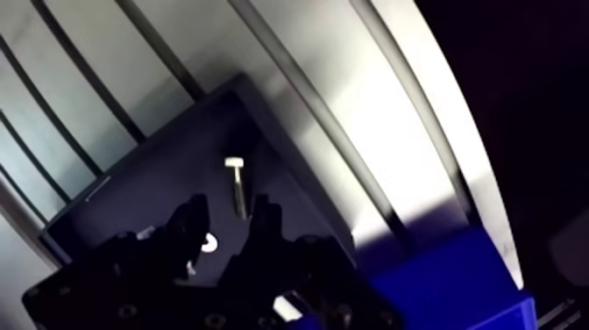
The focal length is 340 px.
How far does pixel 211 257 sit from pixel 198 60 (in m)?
0.134

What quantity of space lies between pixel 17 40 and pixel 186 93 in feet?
0.466

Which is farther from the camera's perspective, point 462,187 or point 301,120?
point 462,187

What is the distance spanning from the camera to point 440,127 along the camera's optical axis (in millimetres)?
185

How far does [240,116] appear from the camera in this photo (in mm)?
178

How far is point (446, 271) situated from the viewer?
19.4 cm

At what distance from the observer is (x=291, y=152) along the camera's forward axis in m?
0.177

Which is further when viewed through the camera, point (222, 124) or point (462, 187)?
point (462, 187)

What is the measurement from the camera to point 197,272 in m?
0.238

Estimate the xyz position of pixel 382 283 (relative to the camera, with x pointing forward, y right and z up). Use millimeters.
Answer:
(221, 64, -77)

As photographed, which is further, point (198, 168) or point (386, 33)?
point (198, 168)

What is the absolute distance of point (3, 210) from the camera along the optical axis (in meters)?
0.227

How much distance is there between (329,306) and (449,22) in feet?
0.496

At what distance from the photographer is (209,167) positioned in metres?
0.195

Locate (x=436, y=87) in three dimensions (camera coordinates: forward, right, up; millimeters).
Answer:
(167, 80, 47)

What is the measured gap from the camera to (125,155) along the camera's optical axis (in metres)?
0.182

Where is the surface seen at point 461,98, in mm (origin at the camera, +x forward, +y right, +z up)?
(168, 96, 42)

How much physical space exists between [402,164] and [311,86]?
70mm

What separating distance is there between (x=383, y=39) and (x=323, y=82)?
0.134 feet

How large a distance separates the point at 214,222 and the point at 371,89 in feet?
0.418

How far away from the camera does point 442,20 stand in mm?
151
